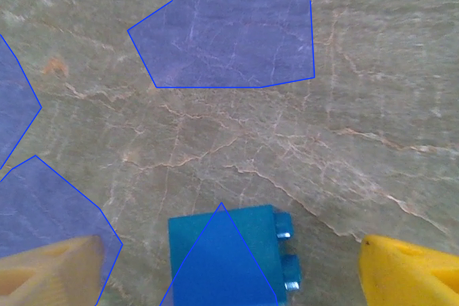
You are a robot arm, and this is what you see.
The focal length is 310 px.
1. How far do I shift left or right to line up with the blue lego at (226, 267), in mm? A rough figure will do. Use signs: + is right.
-2
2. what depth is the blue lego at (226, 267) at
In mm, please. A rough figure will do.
103
